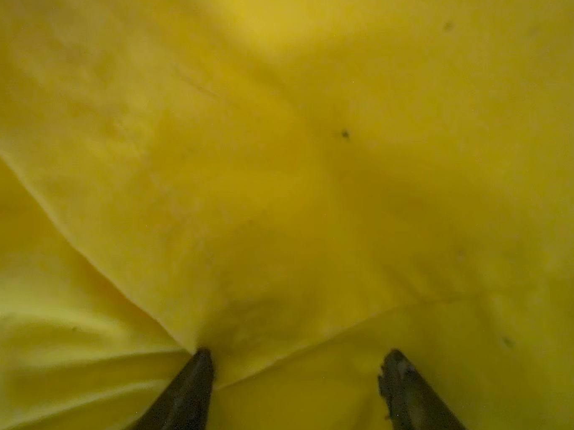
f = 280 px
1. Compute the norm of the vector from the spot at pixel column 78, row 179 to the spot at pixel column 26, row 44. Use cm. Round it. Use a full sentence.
From the spot at pixel column 78, row 179 to the spot at pixel column 26, row 44 it is 4 centimetres.
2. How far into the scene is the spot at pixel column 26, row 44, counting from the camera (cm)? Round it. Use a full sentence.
The z-distance from the camera to the spot at pixel column 26, row 44 is 9 centimetres.
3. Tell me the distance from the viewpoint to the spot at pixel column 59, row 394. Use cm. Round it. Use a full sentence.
The depth of the spot at pixel column 59, row 394 is 9 centimetres.
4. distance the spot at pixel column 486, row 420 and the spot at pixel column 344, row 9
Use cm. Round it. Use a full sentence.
distance from the spot at pixel column 486, row 420 to the spot at pixel column 344, row 9 is roughly 14 centimetres
